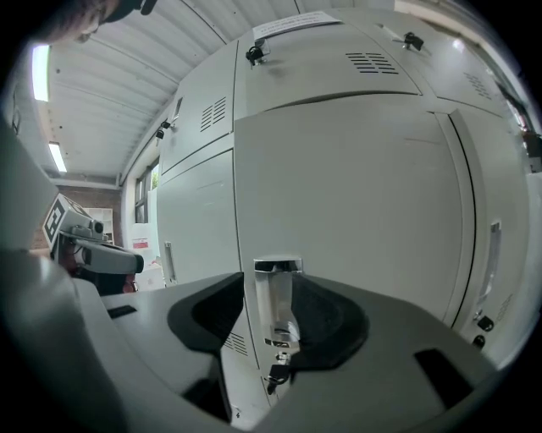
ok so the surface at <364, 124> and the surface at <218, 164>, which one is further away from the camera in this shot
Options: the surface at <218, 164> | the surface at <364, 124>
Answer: the surface at <218, 164>
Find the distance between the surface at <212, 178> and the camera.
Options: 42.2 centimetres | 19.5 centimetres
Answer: 19.5 centimetres
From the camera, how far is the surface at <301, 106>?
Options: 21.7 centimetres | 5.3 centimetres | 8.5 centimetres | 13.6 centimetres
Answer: 13.6 centimetres
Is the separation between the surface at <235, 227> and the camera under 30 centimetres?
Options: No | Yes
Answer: Yes
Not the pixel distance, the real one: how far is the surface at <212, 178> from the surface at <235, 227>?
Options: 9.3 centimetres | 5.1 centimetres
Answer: 9.3 centimetres
